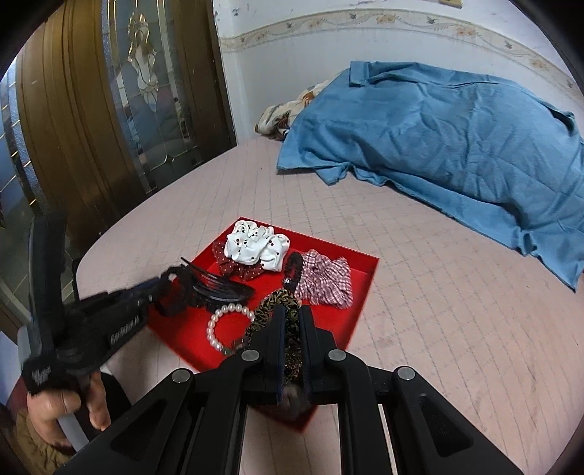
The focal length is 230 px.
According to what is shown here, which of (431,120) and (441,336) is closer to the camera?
(441,336)

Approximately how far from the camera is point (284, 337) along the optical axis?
9.2 centimetres

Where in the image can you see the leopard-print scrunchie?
(272, 305)

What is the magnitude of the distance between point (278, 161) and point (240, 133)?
752mm

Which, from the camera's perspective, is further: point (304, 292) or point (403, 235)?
point (403, 235)

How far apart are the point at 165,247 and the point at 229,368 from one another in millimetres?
390

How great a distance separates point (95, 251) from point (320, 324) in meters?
0.581

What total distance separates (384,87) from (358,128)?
25.4 centimetres

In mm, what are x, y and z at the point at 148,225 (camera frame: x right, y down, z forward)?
(-338, -63, 462)

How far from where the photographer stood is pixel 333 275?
27.6 centimetres

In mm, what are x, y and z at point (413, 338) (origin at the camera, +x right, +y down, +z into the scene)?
(155, 107, 231)

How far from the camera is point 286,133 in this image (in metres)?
0.647

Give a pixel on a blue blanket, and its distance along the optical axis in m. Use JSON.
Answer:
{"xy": [456, 132], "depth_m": 0.337}

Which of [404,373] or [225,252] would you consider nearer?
[404,373]

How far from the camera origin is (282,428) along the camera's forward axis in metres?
0.171

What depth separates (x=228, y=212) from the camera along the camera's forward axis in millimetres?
456

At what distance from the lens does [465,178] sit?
36.4cm

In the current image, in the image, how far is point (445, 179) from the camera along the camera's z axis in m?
0.401

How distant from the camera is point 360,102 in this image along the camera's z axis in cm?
53.7
